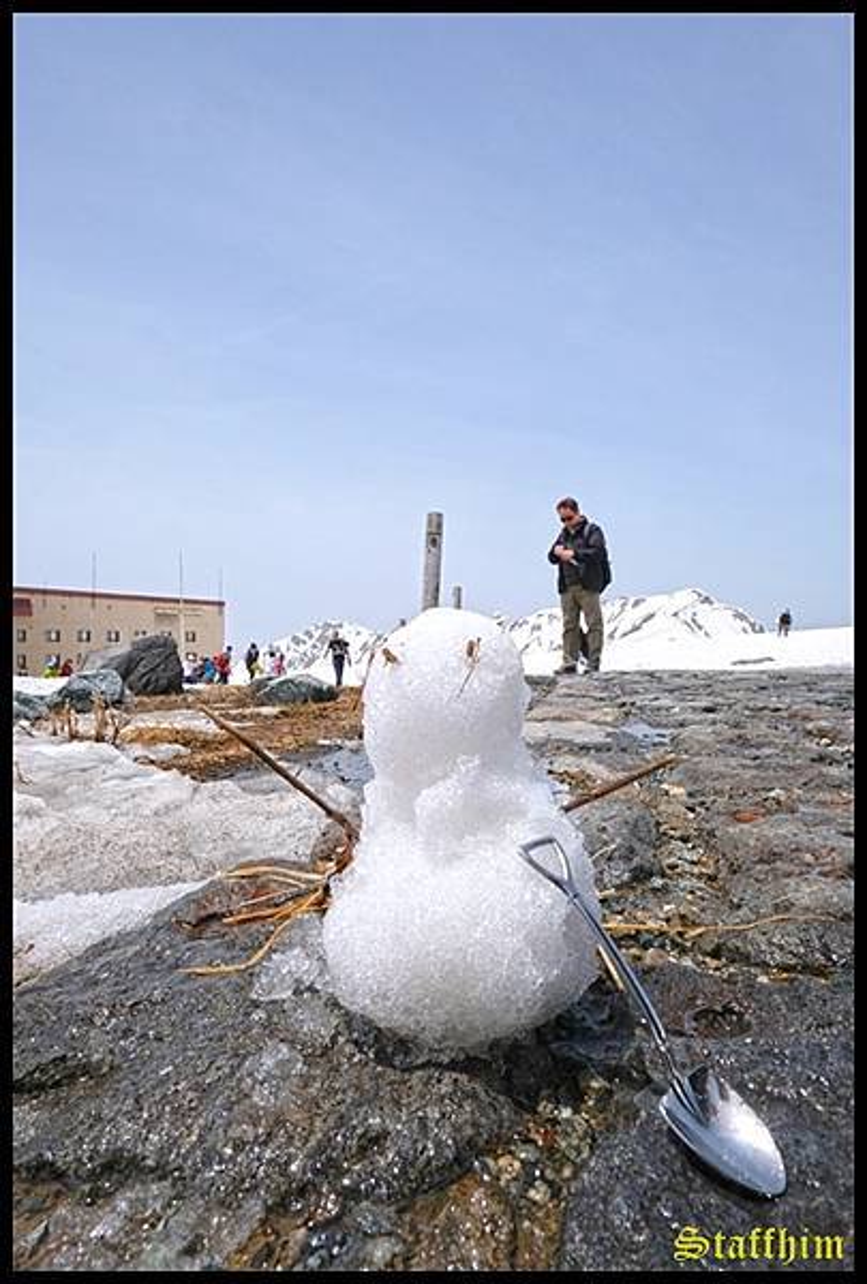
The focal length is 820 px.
What's the depth to the metal spoon located at (692,1090)? Measure in centimetres. 25.3 centimeters
So is pixel (786,953) further from the camera than 76 centimeters, would you say? nope
distance camera the spoon handle located at (604,944)
Measure in centimetres. 26.2 centimeters
